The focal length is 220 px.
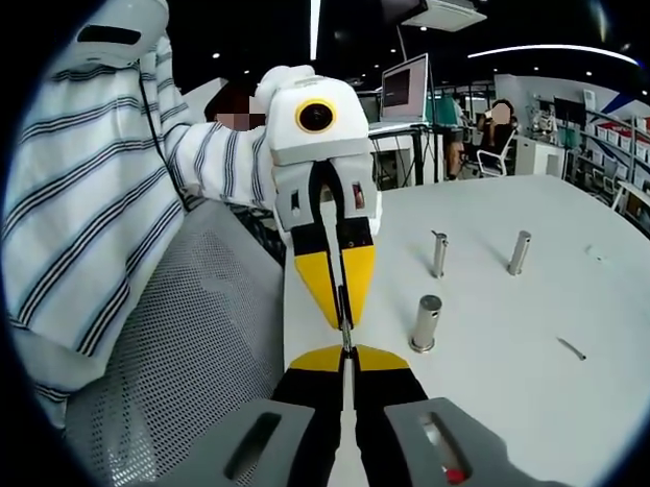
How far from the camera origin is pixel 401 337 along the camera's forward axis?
0.677 feet

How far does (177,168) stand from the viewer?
23.1cm

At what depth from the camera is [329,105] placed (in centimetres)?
12.3

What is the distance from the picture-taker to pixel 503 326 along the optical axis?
6.82 inches

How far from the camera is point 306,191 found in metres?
0.15

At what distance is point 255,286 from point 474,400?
28.5 centimetres

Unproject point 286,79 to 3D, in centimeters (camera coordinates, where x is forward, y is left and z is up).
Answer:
(13.4, 3.1, 12.5)

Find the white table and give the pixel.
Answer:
[511, 395]

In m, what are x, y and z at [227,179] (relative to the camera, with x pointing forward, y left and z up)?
(0.247, 0.120, 0.079)

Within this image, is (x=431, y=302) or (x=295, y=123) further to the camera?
(x=431, y=302)

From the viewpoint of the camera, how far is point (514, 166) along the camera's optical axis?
2207 millimetres

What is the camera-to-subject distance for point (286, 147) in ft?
0.49

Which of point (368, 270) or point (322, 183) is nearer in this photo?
point (368, 270)

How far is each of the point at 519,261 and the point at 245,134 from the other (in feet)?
1.31

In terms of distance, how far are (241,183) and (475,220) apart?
42.0 centimetres

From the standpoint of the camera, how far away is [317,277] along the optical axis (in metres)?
0.13

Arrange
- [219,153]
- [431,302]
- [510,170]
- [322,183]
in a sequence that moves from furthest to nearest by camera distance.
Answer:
[510,170] → [219,153] → [322,183] → [431,302]

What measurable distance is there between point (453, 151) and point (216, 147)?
7.893 ft
